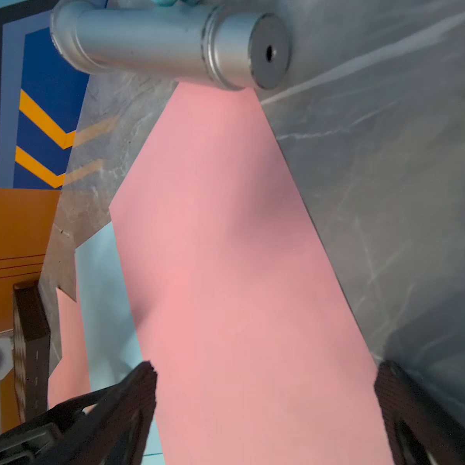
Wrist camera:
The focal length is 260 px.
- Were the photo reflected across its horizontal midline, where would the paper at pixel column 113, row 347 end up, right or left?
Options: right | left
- left
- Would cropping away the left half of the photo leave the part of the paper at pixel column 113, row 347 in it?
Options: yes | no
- no
